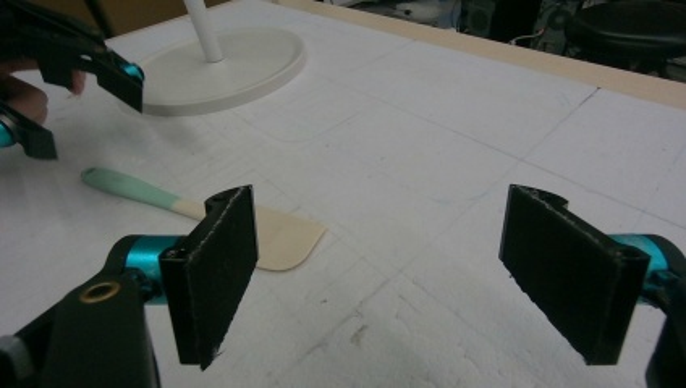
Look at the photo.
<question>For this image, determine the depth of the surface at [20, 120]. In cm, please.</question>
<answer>19.2 centimeters</answer>
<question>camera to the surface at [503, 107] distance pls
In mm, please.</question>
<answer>286 millimeters</answer>
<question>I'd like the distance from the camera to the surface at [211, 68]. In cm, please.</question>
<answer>39.0 centimeters</answer>
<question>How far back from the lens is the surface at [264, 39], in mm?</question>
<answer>438 millimeters</answer>
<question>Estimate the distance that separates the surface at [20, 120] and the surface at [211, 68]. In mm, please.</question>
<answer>223 millimeters</answer>
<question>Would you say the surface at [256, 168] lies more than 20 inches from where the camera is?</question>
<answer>No</answer>
